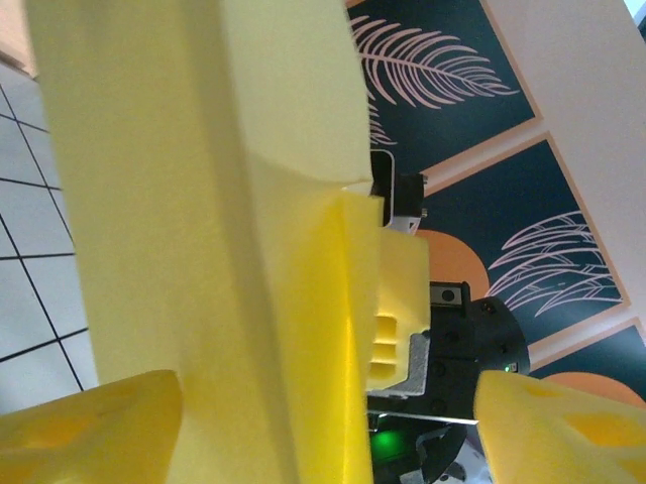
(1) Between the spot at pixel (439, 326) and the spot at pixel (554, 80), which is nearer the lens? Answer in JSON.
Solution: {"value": "spot at pixel (439, 326)"}
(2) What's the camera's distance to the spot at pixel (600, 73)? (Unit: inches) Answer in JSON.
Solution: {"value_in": 24.3}
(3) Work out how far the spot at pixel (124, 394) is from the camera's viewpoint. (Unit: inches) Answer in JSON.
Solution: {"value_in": 3.1}
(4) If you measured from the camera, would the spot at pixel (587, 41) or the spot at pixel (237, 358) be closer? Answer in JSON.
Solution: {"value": "spot at pixel (237, 358)"}
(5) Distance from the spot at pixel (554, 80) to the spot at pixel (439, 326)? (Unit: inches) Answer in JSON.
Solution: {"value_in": 24.5}
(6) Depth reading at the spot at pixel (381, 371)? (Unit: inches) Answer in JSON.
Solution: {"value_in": 5.6}
